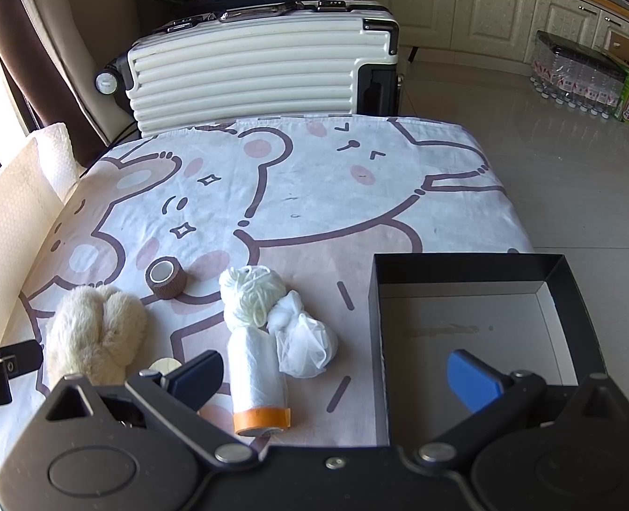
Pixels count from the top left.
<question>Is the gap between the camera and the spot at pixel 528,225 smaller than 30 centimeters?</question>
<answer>no</answer>
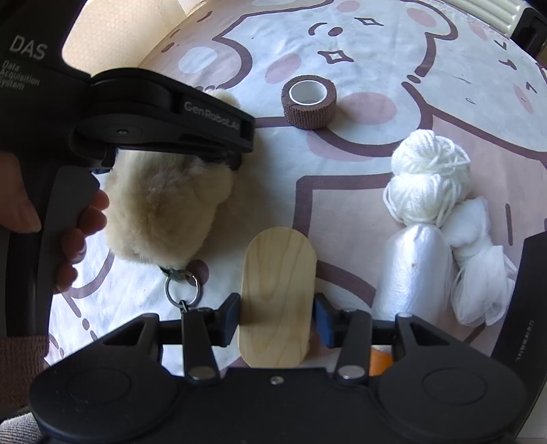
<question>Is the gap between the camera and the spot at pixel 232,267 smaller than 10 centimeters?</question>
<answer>no</answer>
